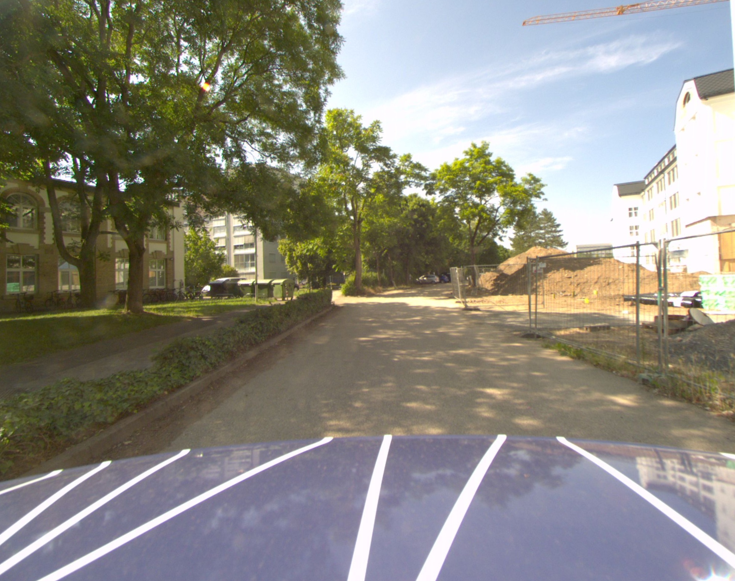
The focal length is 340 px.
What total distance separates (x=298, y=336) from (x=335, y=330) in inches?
56.5

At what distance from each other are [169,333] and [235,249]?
4975 centimetres

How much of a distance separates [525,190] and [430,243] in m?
15.8

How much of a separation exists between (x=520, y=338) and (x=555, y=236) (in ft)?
256

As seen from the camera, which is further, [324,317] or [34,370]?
[324,317]

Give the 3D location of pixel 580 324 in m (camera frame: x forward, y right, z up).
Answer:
(10.71, 7.02, -1.13)

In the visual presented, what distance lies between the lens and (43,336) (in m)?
10.1

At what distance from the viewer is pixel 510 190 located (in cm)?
2234

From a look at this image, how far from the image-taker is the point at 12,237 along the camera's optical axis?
1960 centimetres

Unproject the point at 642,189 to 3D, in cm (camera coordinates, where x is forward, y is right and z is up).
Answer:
(6480, 5706, 2077)

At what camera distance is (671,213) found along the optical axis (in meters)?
49.1

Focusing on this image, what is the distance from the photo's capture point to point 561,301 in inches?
699

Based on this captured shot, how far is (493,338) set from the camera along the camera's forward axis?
29.6 feet

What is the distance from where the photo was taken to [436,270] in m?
64.2

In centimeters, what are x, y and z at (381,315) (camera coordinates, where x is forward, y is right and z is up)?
(1463, 67, -105)

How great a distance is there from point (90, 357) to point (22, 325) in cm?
776

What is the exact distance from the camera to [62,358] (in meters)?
7.63

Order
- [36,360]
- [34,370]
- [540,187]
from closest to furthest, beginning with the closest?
[34,370], [36,360], [540,187]

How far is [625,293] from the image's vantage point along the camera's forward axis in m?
16.8

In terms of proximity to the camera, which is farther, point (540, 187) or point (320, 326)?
point (540, 187)

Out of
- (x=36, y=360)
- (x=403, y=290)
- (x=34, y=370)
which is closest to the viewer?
(x=34, y=370)

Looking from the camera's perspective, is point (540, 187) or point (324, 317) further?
point (540, 187)

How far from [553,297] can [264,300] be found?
17.4 m
